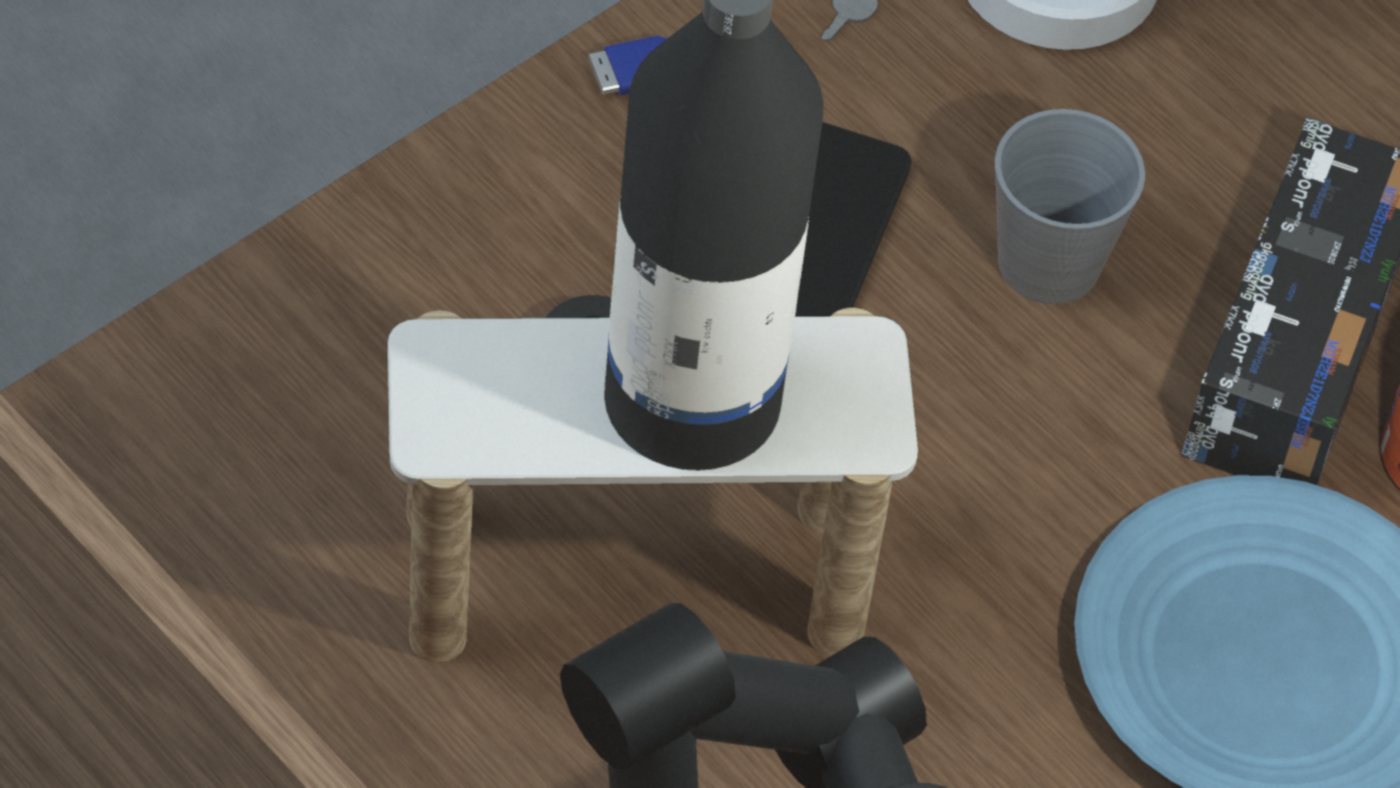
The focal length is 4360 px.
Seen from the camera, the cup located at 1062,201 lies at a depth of 2.42 metres.
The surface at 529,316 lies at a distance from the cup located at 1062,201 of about 0.30 metres.
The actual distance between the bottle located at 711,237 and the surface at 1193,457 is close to 0.47 metres.
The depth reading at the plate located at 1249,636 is 2.28 metres.
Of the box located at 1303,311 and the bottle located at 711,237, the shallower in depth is the bottle.
